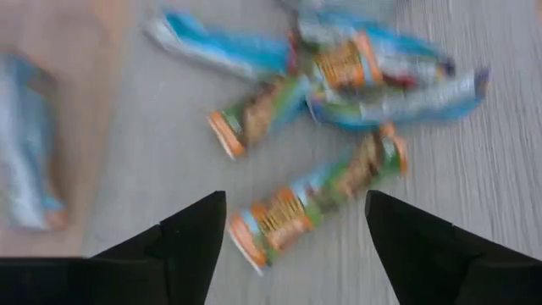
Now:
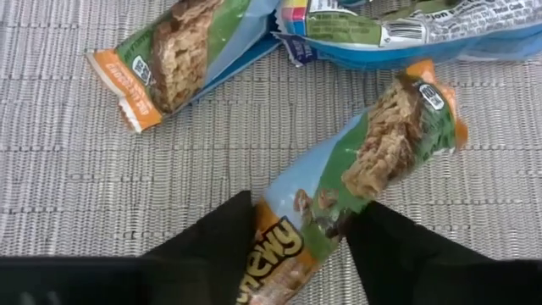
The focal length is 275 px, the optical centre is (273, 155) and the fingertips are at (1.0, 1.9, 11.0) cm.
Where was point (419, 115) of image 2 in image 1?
[380, 158]
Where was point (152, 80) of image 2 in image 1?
[239, 129]
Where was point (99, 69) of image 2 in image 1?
[213, 121]
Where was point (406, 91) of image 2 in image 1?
[374, 143]
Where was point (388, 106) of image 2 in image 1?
[363, 150]
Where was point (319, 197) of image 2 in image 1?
[320, 193]
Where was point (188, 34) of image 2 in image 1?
[260, 106]
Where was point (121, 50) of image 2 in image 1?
[224, 112]
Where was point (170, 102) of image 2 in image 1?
[249, 142]
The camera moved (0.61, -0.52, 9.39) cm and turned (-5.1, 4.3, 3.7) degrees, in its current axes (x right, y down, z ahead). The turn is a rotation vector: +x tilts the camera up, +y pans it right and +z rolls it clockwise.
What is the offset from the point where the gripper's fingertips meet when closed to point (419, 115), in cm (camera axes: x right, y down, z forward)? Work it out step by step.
Same point in image 1: (380, 158)
Lens distortion: small
Without the rotation = (380, 158) rotated by (5.1, -4.3, -3.7) degrees = (356, 128)
Disparity in x = 356 - 419 = -63 px
Pixels from centre = 356 - 273 = 83 px
Depth = (focal length * move right - pixels from centre * move ahead) / disparity = (275 * 0.61 - 83 * 9.39) / (-63) = (167.75 - 779.37) / (-63) = -611.62 / (-63) = 9.7 cm
Right of the camera = (x - centre x) * depth / focal length = (419 - 273) * 9.7 / 275 = 5.1 cm
Down from the camera = (y - centre y) * depth / focal length = (115 - 155) * 9.7 / 275 = -1.4 cm
Offset = (right, down, depth) - fingertips = (5.1, -1.4, 9.7) - (1.0, 1.9, 11.0) = (4.1, -3.3, -1.3) cm
Between the fingers? no
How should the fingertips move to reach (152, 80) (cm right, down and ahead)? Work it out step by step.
Same point in image 1: (239, 129)
Lens distortion: small
Without the rotation = (239, 129) rotated by (5.1, -4.3, -3.7) degrees = (215, 107)
Disparity in x = 215 - 152 = 63 px
Pixels from centre = 215 - 273 = -58 px
Depth = (focal length * move right - pixels from centre * move ahead) / disparity = (275 * 0.61 - (-58) * 9.39) / 63 = (167.75 - (-544.62)) / 63 = 712.37 / 63 = 11.3 cm
Right of the camera = (x - centre x) * depth / focal length = (152 - 273) * 11.3 / 275 = -5.0 cm
Down from the camera = (y - centre y) * depth / focal length = (80 - 155) * 11.3 / 275 = -3.1 cm
Offset = (right, down, depth) - fingertips = (-5.0, -3.1, 11.3) - (1.0, 1.9, 11.0) = (-6.0, -5.0, 0.3) cm
Between the fingers? no
